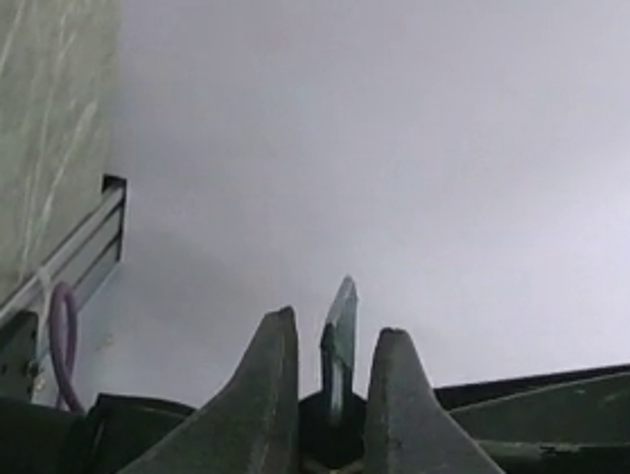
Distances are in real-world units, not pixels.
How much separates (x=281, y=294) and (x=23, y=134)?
29.6cm

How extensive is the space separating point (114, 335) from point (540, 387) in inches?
24.07

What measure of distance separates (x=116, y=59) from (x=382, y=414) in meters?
0.591

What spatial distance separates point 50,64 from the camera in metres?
0.519

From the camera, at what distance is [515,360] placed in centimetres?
74.3

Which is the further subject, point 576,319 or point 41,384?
point 576,319

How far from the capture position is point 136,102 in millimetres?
689

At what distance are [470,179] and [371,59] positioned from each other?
0.395ft

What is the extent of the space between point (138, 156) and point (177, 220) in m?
0.059

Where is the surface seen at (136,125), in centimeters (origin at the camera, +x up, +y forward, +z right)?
(8.6, 69.7, -13.7)

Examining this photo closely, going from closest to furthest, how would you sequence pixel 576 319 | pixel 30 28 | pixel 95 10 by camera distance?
pixel 30 28, pixel 95 10, pixel 576 319

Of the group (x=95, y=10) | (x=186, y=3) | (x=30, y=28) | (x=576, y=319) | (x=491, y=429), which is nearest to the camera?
(x=491, y=429)

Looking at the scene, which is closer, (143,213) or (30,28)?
(30,28)

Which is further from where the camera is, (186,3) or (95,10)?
(186,3)

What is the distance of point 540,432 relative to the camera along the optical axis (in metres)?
0.211

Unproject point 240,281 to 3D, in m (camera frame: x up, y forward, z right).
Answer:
(-0.037, 0.745, -0.061)

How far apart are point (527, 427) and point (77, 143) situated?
455 millimetres

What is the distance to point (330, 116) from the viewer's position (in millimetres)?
674

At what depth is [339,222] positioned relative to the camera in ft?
2.329

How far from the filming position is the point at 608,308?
71.2 centimetres

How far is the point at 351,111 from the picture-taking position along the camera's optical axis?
671 mm

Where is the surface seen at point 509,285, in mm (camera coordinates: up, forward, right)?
(-40, 714, 159)

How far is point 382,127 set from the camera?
673 millimetres
